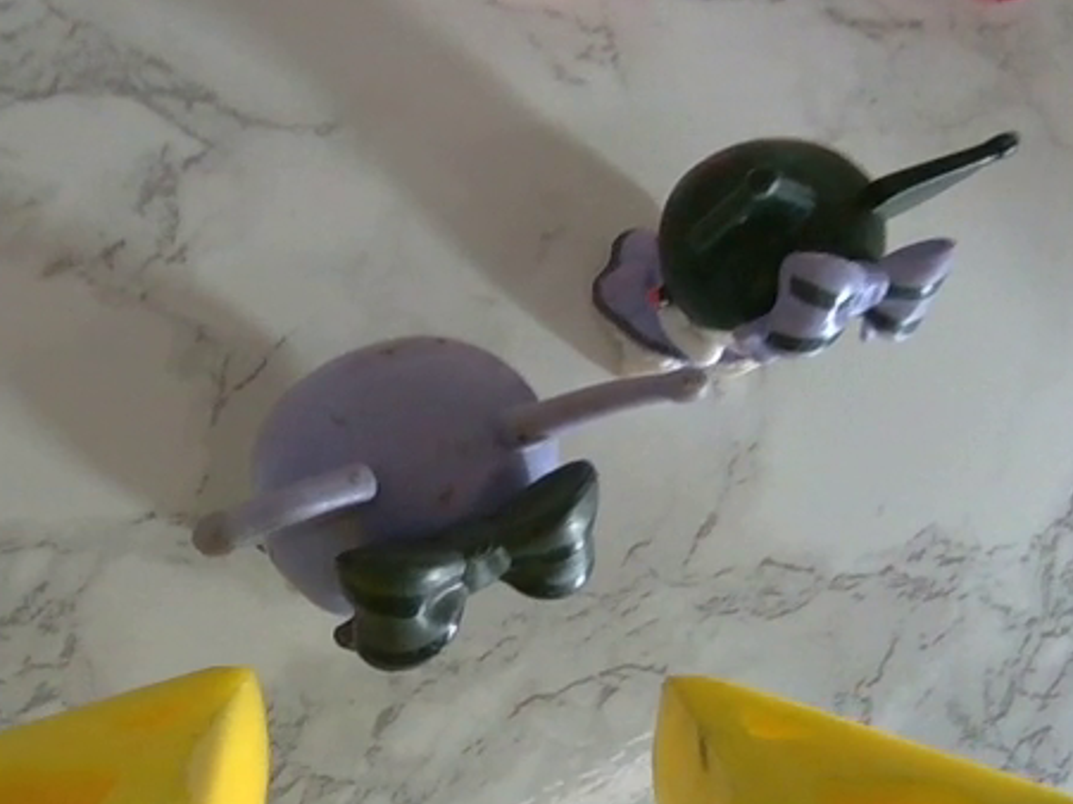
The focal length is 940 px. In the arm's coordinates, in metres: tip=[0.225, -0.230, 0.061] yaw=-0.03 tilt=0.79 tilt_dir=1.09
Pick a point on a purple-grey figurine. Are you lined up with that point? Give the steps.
Purple-grey figurine: at (415, 488)
Going straight down, the gripper lands at: (327, 679)
Offset right in the picture ~ -0.006 m (measured parallel to the ground, though from here the point appears right of the landing spot)
Offset up in the picture ~ 0.024 m
Picture right, in the arm's axes = (cos(yaw), sin(yaw)) = (cos(-0.03), sin(-0.03)) = (1.000, -0.030)
Picture up, in the arm's axes = (-sin(yaw), cos(yaw)) = (0.030, 1.000)
Move = offset right * picture right + offset up * picture up = -0.006 * (1.000, -0.030) + 0.024 * (0.030, 1.000) = (-0.005, 0.024) m
New position = tip + move = (0.225, -0.230) + (-0.005, 0.024) = (0.220, -0.206) m
Distance to move = sqrt((-0.005)**2 + 0.024**2) = 0.025 m
Lined up (within 0.02 m)? 0.025 >= 0.02, so no
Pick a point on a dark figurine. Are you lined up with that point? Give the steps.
Dark figurine: at (769, 255)
Going straight down, the gripper lands at: (327, 679)
Offset right in the picture ~ 0.049 m
Offset up in the picture ~ 0.061 m
Picture right, in the arm's axes = (cos(yaw), sin(yaw)) = (cos(-0.03), sin(-0.03)) = (1.000, -0.030)
Picture up, in the arm's axes = (-sin(yaw), cos(yaw)) = (0.030, 1.000)
Move = offset right * picture right + offset up * picture up = 0.049 * (1.000, -0.030) + 0.061 * (0.030, 1.000) = (0.051, 0.060) m
New position = tip + move = (0.225, -0.230) + (0.051, 0.060) = (0.276, -0.170) m
Distance to move = sqrt(0.051**2 + 0.060**2) = 0.079 m
Lined up (within 0.02 m)? 0.079 >= 0.02, so no
